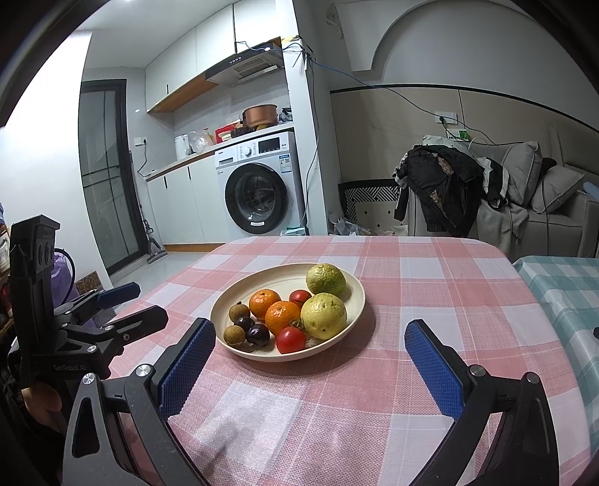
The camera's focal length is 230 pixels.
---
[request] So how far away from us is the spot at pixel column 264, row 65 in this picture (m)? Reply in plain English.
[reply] Roughly 1.51 m.
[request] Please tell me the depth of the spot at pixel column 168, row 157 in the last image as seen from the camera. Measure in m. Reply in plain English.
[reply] I'd say 2.30 m.
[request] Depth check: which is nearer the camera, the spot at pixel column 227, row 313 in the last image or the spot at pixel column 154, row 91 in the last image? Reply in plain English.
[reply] The spot at pixel column 227, row 313 in the last image is closest.
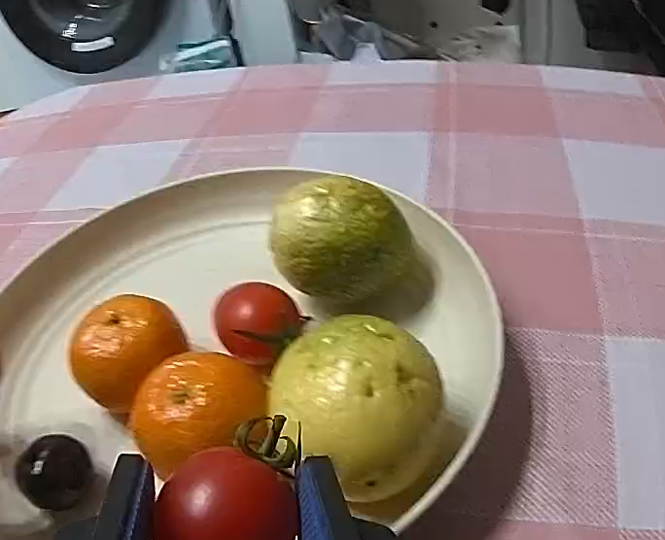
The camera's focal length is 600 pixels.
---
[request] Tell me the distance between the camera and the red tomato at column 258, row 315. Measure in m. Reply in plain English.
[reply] The red tomato at column 258, row 315 sits about 0.20 m away.
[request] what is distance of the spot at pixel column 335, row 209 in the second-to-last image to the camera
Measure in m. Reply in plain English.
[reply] Maybe 1.66 m.
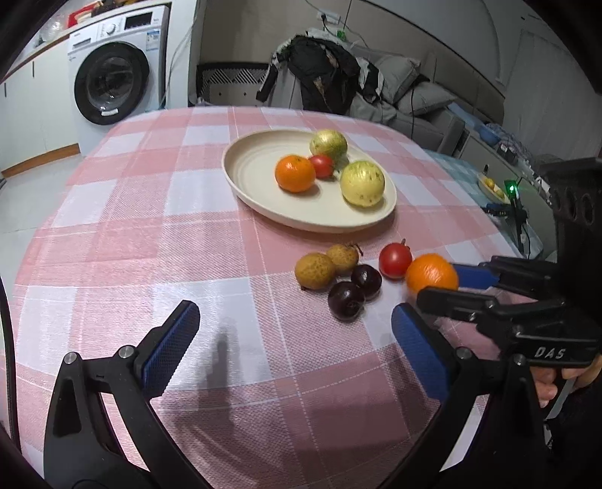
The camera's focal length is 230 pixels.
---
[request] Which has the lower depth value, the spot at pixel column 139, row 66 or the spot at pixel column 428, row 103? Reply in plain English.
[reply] It's the spot at pixel column 139, row 66.
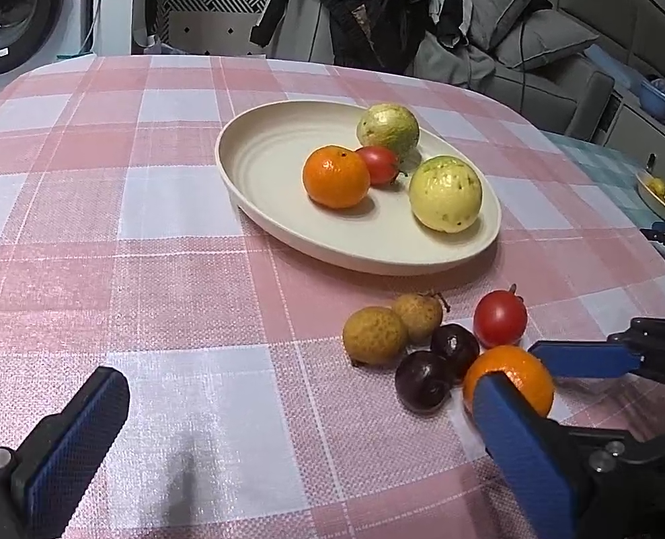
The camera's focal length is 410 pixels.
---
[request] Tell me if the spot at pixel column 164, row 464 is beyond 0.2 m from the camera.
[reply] no
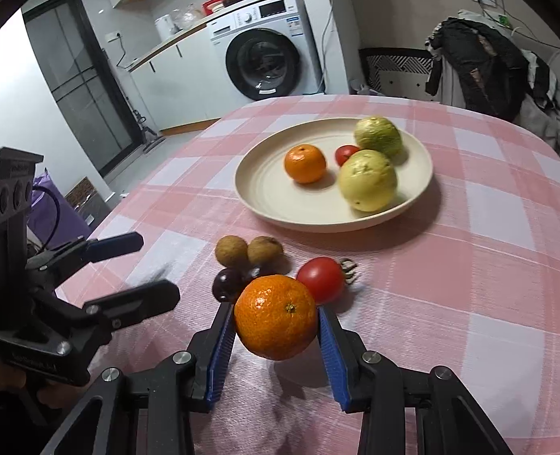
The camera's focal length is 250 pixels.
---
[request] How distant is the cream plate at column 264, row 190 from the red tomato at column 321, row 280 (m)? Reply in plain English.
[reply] It's about 0.14 m.
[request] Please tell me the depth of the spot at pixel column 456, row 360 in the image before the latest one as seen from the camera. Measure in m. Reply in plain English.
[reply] 0.18 m.
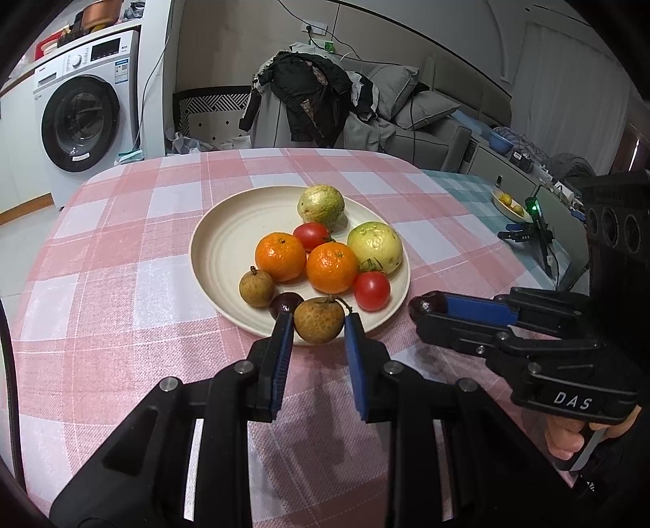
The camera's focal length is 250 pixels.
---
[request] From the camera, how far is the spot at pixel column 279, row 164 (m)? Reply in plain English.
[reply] It's about 0.39 m away.
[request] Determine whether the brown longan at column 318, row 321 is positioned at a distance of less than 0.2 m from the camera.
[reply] yes
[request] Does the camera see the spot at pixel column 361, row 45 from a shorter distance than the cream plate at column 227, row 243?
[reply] no
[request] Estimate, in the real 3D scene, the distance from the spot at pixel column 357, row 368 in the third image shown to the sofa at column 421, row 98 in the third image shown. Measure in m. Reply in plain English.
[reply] It comes to 1.90 m.
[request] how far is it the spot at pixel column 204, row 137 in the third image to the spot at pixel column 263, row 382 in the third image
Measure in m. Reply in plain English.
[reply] Close to 0.32 m.
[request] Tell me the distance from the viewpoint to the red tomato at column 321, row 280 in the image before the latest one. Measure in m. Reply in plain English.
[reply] Somewhere near 0.14 m.
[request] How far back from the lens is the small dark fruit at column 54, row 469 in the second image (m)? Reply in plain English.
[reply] About 0.16 m from the camera.
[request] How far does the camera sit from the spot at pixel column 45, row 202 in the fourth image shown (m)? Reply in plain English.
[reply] About 0.21 m from the camera.
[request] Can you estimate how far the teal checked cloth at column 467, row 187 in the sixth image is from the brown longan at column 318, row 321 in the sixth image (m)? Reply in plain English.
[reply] Straight line: 0.98 m.
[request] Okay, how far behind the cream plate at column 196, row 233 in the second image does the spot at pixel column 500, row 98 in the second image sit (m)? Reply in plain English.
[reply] The gap is 0.10 m.
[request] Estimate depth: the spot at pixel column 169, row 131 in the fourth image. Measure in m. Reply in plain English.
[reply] I'd estimate 0.29 m.
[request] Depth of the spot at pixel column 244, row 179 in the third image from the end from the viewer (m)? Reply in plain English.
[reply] I'd say 0.25 m.
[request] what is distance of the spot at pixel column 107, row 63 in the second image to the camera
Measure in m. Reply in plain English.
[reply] 1.28 m, roughly.
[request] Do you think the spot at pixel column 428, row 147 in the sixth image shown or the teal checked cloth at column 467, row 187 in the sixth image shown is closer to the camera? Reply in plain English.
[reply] Looks like the teal checked cloth at column 467, row 187 in the sixth image shown.
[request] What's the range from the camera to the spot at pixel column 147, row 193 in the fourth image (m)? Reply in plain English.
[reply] 0.23 m from the camera.
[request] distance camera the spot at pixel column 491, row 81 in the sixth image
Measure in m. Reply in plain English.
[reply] Around 2.05 m.
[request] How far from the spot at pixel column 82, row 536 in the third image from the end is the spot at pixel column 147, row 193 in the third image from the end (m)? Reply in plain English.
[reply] They're about 0.20 m apart.
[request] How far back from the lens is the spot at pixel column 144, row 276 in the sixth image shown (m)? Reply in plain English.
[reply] Estimated at 0.18 m.
